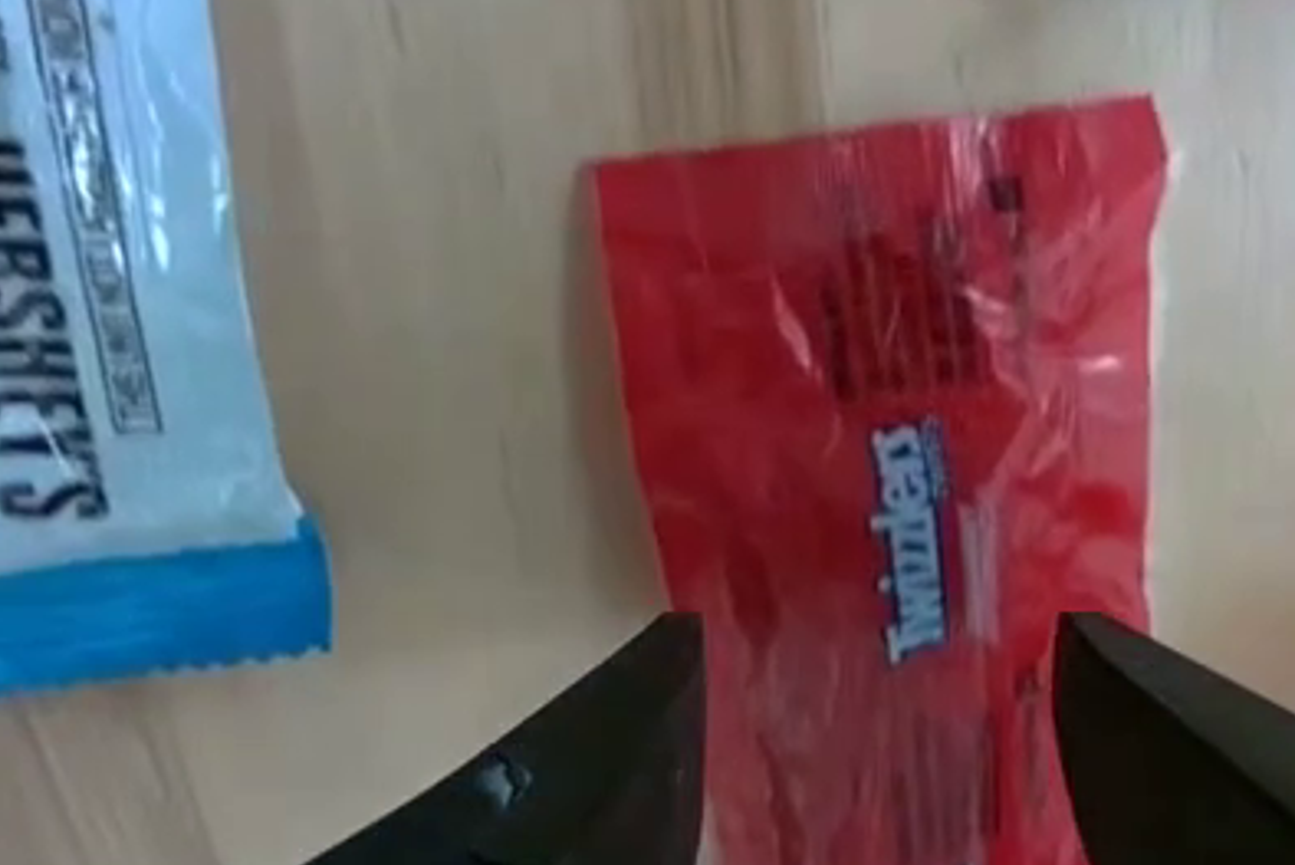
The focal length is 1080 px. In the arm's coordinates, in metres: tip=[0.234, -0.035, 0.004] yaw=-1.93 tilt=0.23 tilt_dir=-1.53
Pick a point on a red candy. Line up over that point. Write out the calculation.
Red candy: at (895, 527)
Where the gripper would land: (879, 628)
Gap right in the image ≈ 0.002 m
Gap up in the image ≈ 0.011 m
Image right, in the arm's axes = (cos(yaw), sin(yaw)) = (cos(-1.93), sin(-1.93)) = (-0.352, -0.936)
Image up, in the arm's axes = (-sin(yaw), cos(yaw)) = (0.936, -0.352)
Move = gap right * image right + gap up * image up = 0.002 * (-0.352, -0.936) + 0.011 * (0.936, -0.352) = (0.010, -0.006) m
Target = tip + move = (0.234, -0.035) + (0.010, -0.006) = (0.244, -0.041) m
Length of the move = sqrt(0.010^2 + (-0.006)^2) = 0.012 m
Lined up before moving (within 0.02 m)? 0.012 < 0.02, so yes
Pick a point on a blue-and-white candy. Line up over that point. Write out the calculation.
Blue-and-white candy: at (44, 264)
Where the gripper would land: (879, 628)
Gap right in the image ≈ -0.072 m
Gap up in the image ≈ 0.041 m
Image right, in the arm's axes = (cos(yaw), sin(yaw)) = (cos(-1.93), sin(-1.93)) = (-0.352, -0.936)
Image up, in the arm's axes = (-sin(yaw), cos(yaw)) = (0.936, -0.352)
Move = gap right * image right + gap up * image up = -0.072 * (-0.352, -0.936) + 0.041 * (0.936, -0.352) = (0.064, 0.053) m
Target = tip + move = (0.234, -0.035) + (0.064, 0.053) = (0.298, 0.018) m
Length of the move = sqrt(0.064^2 + 0.053^2) = 0.083 m
Lined up before moving (within 0.02 m)? 0.083 >= 0.02, so no
